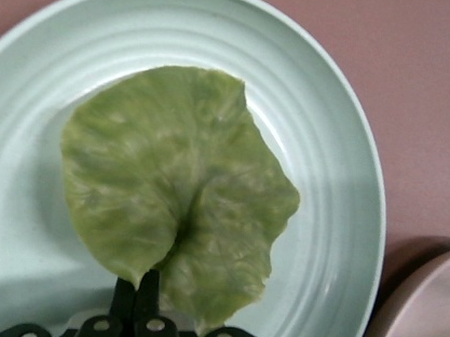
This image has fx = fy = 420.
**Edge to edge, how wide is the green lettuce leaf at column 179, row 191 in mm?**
79 millimeters

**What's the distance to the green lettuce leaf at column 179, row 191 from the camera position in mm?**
156 millimeters

